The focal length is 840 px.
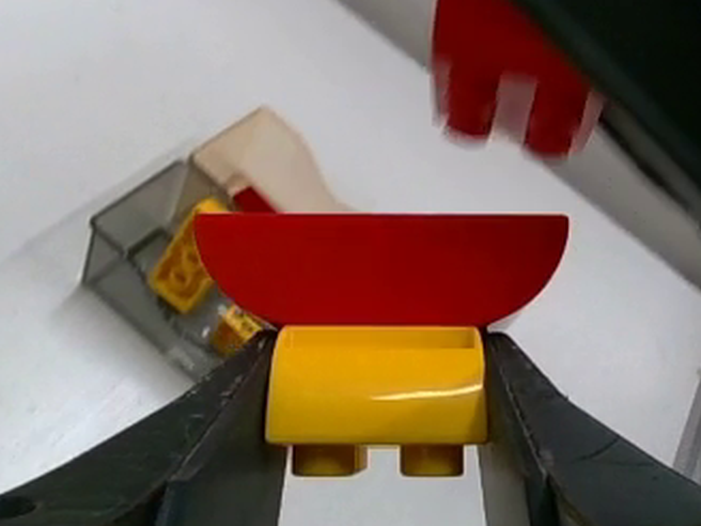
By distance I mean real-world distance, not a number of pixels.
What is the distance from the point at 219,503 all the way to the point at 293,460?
0.117 ft

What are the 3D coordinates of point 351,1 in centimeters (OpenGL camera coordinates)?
(0.2, 26.2, -83.6)

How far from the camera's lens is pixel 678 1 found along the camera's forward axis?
113mm

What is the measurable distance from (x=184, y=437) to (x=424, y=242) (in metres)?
0.06

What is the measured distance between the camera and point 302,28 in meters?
0.74

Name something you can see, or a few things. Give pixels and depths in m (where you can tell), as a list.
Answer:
- dark grey container (129, 246)
- tan container (281, 150): 0.583 m
- yellow brick (375, 385): 0.125 m

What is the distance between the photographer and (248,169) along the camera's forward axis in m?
0.59

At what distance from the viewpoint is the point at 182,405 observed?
108 mm

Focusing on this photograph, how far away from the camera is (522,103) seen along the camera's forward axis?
0.14m

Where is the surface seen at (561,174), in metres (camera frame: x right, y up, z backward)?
(0.207, 0.087, -0.809)

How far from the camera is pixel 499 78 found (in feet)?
0.44

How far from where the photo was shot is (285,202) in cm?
60.8

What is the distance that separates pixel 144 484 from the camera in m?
0.08

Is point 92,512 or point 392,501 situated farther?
point 392,501

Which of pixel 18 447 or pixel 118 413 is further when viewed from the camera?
pixel 118 413

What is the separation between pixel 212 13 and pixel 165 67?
0.09 m

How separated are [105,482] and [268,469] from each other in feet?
0.15

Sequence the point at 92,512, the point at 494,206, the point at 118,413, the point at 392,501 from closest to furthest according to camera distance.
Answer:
the point at 92,512 → the point at 118,413 → the point at 392,501 → the point at 494,206
